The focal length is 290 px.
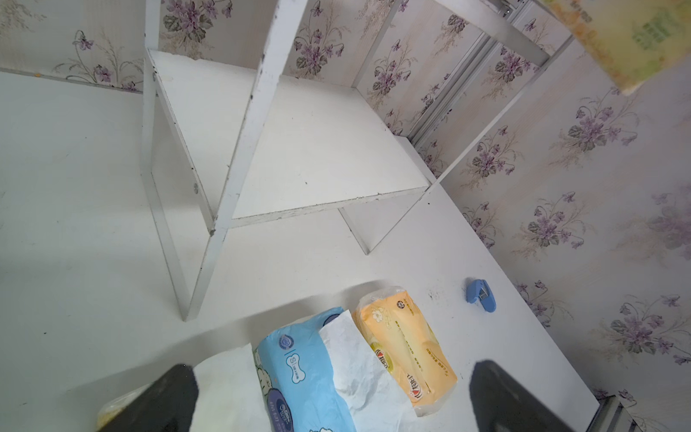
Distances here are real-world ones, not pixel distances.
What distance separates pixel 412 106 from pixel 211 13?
572 mm

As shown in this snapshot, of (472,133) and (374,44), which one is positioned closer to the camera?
(374,44)

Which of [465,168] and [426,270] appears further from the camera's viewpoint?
[465,168]

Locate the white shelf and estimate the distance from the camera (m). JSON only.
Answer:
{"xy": [308, 136], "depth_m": 0.316}

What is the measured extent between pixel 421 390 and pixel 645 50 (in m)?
0.34

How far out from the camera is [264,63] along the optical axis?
0.407 ft

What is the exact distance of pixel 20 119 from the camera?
13.16 inches

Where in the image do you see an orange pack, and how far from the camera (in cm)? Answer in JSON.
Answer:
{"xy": [406, 345], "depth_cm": 38.2}

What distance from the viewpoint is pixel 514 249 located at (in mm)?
746

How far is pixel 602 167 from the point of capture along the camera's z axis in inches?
24.12

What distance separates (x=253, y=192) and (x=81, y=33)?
0.41 metres

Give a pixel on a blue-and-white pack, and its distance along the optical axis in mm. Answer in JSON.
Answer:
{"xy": [308, 386], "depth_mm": 265}

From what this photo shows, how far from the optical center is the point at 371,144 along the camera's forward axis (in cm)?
37.8

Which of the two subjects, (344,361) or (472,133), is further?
(472,133)

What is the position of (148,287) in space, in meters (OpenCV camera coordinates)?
(-0.209, 0.070, 0.301)

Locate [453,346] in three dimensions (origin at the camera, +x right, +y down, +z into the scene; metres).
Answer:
(0.172, 0.194, 0.469)

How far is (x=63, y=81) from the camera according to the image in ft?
1.35

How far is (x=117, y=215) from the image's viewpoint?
328 mm

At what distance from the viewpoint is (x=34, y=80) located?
372 millimetres

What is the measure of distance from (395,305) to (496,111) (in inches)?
24.05

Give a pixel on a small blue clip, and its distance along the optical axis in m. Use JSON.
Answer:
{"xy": [481, 295], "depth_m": 0.564}
